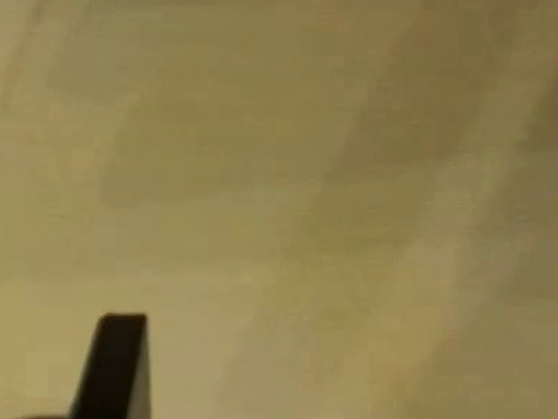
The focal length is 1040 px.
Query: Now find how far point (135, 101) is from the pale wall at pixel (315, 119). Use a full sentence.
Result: The distance from the pale wall at pixel (315, 119) to point (135, 101) is 10.9 cm.
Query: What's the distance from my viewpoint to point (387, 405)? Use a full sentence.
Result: Looking through the camera, point (387, 405) is about 58.2 cm away.
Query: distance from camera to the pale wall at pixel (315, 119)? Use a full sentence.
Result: The depth of the pale wall at pixel (315, 119) is 61.5 cm.
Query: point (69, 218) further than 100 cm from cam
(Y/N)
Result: N
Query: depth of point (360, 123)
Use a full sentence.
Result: The camera's distance to point (360, 123) comes out to 61.2 cm.
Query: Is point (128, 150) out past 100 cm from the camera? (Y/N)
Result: N
